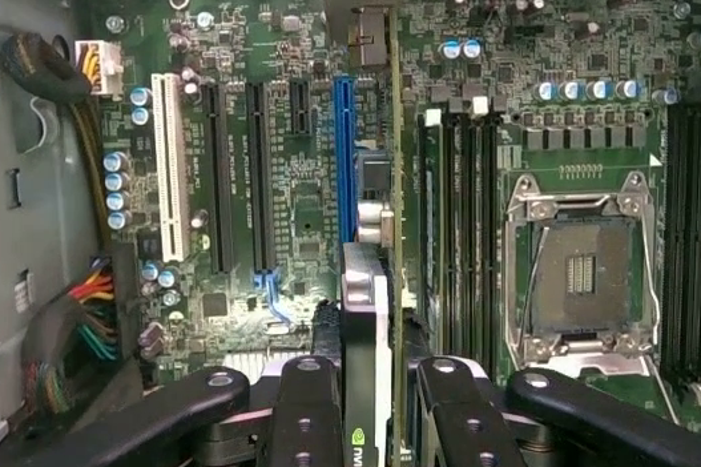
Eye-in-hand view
how far and which way, in camera directions (left/right, up/down, forward/back), is the CPU socket near (576, 249) from the motherboard near (564, 103)? In inches, please.

0.3 inches to the right, 2.8 inches down, 0.2 inches forward.

Is the CPU socket wider than a width of 1 inch? Yes or no?

Yes.

